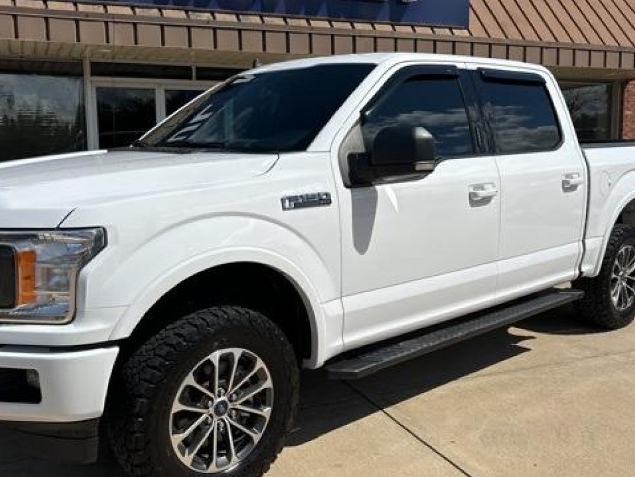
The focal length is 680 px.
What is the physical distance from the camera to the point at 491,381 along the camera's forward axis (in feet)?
14.5

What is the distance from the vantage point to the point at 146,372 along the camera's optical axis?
2580 mm

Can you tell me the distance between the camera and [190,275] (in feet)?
8.77

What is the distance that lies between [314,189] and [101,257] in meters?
1.06

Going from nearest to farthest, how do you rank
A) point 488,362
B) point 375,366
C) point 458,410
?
point 375,366 → point 458,410 → point 488,362

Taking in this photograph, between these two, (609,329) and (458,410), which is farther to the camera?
(609,329)

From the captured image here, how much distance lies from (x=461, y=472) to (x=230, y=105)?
92.5 inches

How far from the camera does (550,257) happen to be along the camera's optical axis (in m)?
4.58

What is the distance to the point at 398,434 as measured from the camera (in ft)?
11.9

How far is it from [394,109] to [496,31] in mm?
7858

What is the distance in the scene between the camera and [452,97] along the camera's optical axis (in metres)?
4.07

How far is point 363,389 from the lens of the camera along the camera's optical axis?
14.0 ft

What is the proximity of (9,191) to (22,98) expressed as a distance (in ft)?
23.7

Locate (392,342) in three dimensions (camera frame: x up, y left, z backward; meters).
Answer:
(-0.56, -0.40, -3.71)

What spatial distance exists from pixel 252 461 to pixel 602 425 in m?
1.97

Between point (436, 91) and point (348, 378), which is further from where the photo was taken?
point (436, 91)

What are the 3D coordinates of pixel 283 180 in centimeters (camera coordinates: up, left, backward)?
(26, 15, -299)

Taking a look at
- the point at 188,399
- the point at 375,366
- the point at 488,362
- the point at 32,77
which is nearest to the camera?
the point at 188,399

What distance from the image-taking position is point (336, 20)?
940 centimetres

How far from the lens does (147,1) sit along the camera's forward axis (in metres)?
8.29

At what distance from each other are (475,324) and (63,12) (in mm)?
5935

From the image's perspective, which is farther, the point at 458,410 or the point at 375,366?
the point at 458,410

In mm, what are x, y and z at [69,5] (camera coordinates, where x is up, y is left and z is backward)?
(2742, 2918, -7817)
